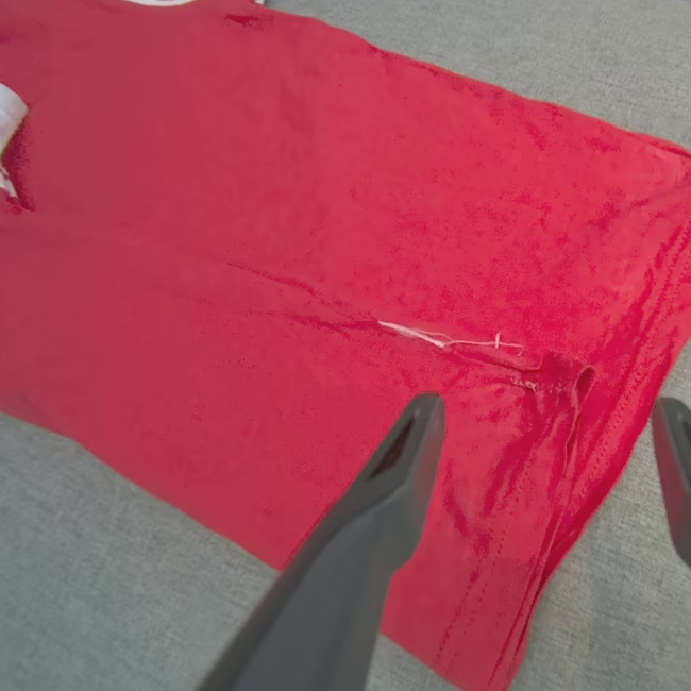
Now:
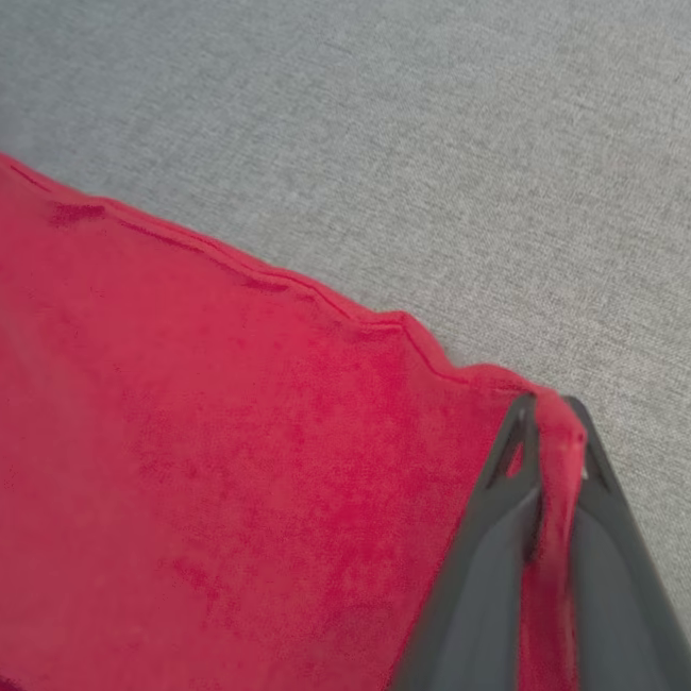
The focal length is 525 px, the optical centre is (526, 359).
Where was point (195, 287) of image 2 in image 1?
[349, 206]
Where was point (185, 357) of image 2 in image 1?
[346, 249]
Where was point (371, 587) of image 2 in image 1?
[484, 386]
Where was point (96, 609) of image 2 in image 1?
[292, 407]
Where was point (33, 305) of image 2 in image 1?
[235, 222]
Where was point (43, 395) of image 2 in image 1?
[247, 277]
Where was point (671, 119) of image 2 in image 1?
[675, 90]
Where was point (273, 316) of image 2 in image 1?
[405, 222]
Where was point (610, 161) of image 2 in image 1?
[633, 118]
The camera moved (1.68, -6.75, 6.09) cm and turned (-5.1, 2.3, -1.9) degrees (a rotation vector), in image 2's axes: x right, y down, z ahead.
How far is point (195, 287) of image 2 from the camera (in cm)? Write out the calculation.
Same point in image 1: (349, 206)
Lens distortion: small
With the camera's turn undone = (349, 206) rotated by (5.1, -2.3, 1.9) degrees = (325, 145)
Shift in y = 145 - 287 = -142 px
Pixels from centre = 145 - 359 = -214 px
Depth = (focal length * move down - pixels from centre * move ahead) / shift = (525 * (-6.75) - (-214) * 6.09) / (-142) = (-3543.75 - (-1303.26)) / (-142) = -2240.49 / (-142) = 15.8 cm
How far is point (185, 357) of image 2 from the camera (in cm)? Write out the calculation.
Same point in image 1: (346, 249)
Lens distortion: small
With the camera's turn undone = (346, 249) rotated by (5.1, -2.3, 1.9) degrees = (322, 191)
Shift in y = 191 - 357 = -166 px
Pixels from centre = 191 - 359 = -168 px
Depth = (focal length * move down - pixels from centre * move ahead) / shift = (525 * (-6.75) - (-168) * 6.09) / (-166) = (-3543.75 - (-1023.12)) / (-166) = -2520.63 / (-166) = 15.2 cm
